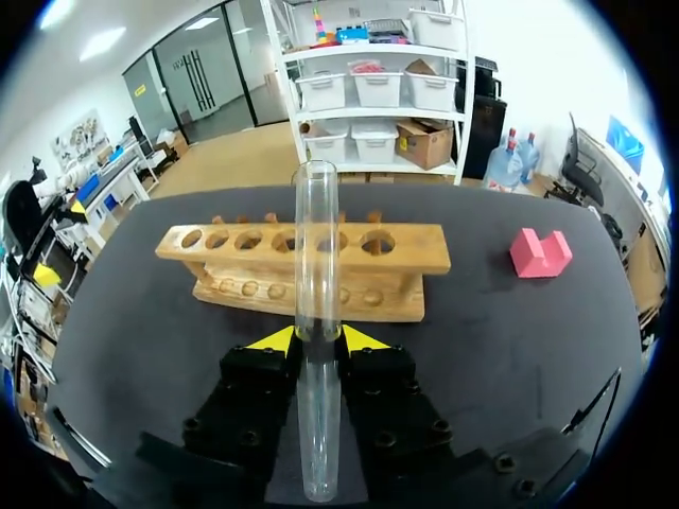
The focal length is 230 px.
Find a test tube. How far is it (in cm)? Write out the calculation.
Pixel: (316, 235)
Edge pixels: (295, 331), (340, 331)
Span in the image = 340 - 295 = 45 px
Actual span ~ 2.0 cm
Depth = focal length * actual span / span in the image = 230 * 2.0 / 45 = 10.2 cm
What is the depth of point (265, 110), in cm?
285.2
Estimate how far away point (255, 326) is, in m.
0.20
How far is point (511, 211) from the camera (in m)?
0.25
